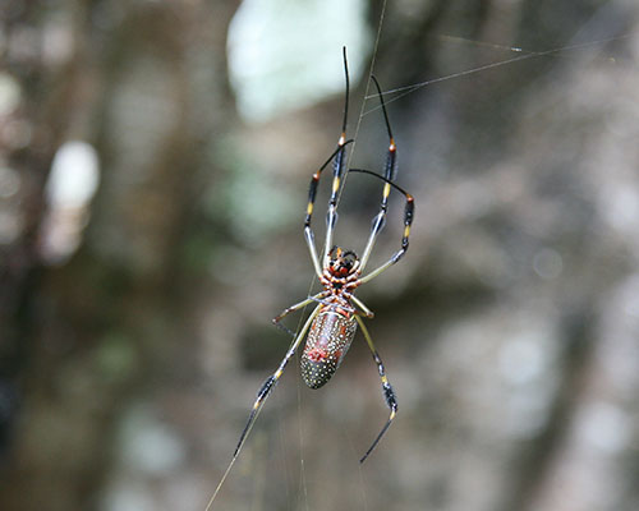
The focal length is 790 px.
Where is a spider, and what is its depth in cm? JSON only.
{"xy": [338, 282], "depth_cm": 16.8}
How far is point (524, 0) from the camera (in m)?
0.230
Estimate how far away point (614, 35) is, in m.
0.232
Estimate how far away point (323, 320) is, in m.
0.162
